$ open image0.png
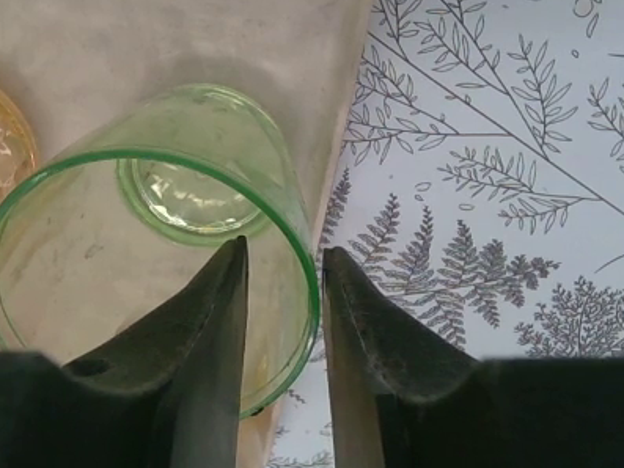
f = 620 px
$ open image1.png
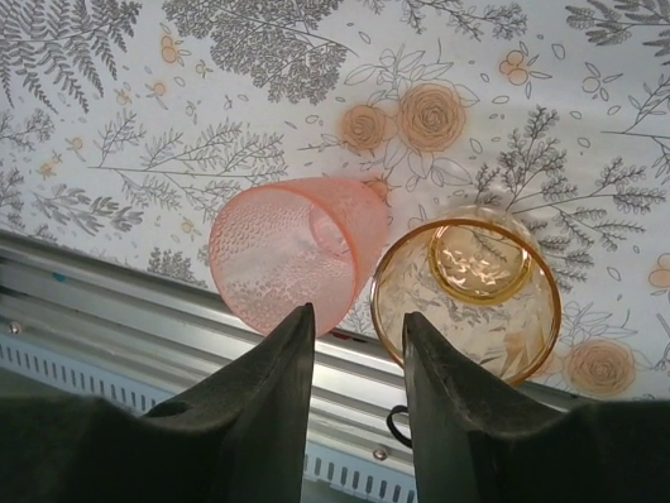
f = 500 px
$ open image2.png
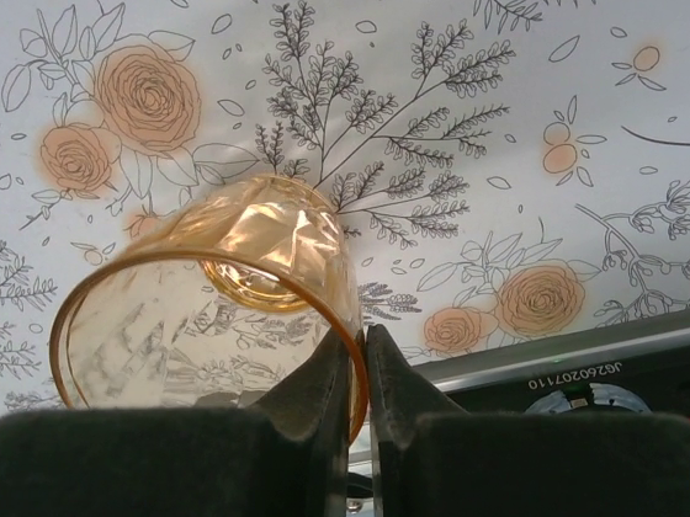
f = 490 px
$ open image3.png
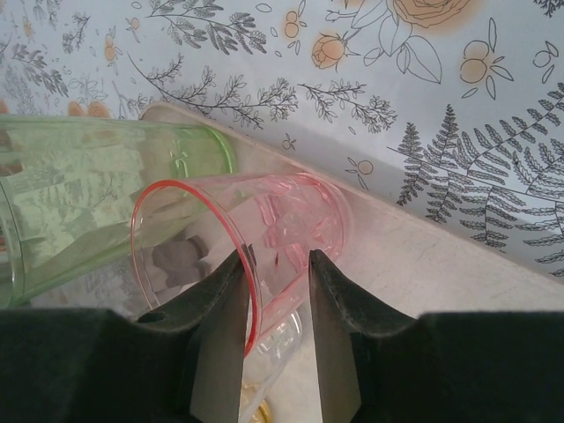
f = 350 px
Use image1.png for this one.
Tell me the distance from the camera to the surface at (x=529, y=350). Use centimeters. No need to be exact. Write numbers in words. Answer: twenty-two centimetres
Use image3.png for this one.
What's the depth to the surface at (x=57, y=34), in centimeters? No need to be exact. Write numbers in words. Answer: thirty-two centimetres
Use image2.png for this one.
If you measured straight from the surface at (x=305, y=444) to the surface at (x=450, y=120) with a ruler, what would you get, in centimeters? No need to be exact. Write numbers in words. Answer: fifteen centimetres
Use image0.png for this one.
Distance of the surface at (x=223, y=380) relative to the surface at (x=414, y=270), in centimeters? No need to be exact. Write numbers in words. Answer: thirteen centimetres
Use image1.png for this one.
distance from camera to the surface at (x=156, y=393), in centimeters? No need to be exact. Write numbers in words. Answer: forty-three centimetres
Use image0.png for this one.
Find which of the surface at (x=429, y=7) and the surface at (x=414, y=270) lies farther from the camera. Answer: the surface at (x=414, y=270)
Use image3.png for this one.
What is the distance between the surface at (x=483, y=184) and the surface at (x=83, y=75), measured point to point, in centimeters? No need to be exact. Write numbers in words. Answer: thirty-four centimetres
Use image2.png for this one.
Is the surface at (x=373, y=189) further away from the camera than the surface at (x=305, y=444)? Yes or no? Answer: yes
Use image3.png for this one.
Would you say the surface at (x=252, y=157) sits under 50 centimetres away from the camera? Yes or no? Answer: yes
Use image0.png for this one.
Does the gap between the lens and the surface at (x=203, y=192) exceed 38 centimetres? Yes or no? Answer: no
